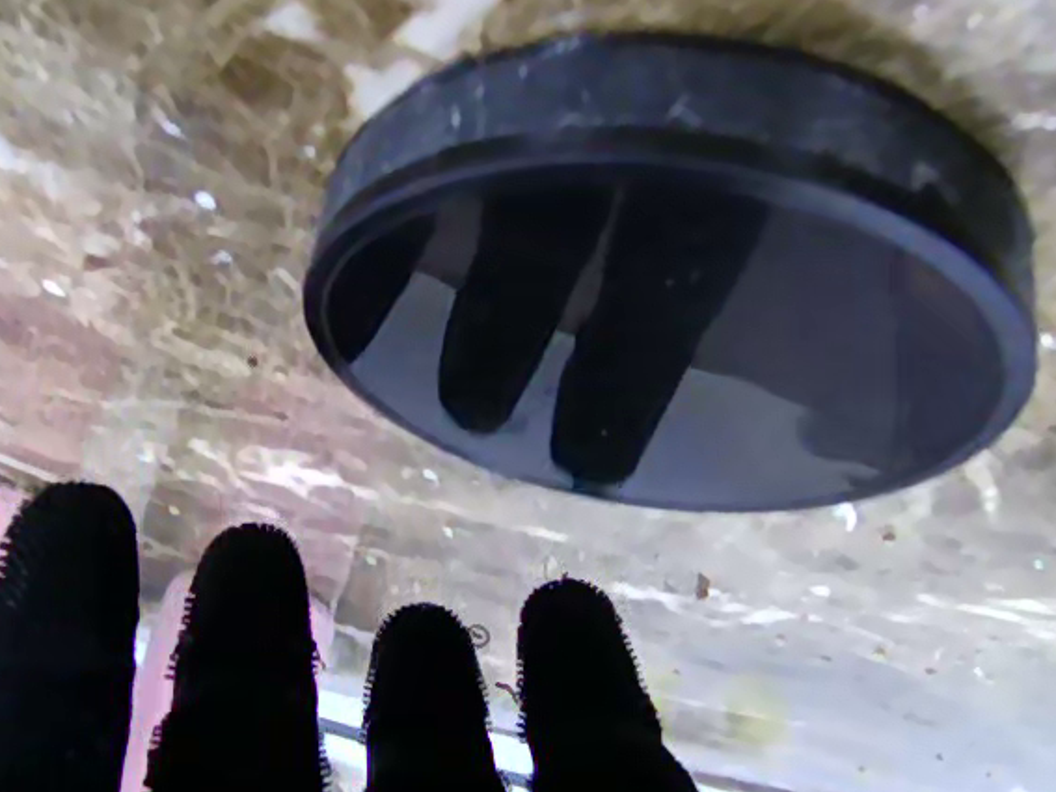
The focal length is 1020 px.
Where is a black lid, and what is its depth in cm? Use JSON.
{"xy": [675, 291], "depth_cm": 10.7}
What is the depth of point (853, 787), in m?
0.458
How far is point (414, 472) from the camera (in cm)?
21.3
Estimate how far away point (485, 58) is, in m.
0.103
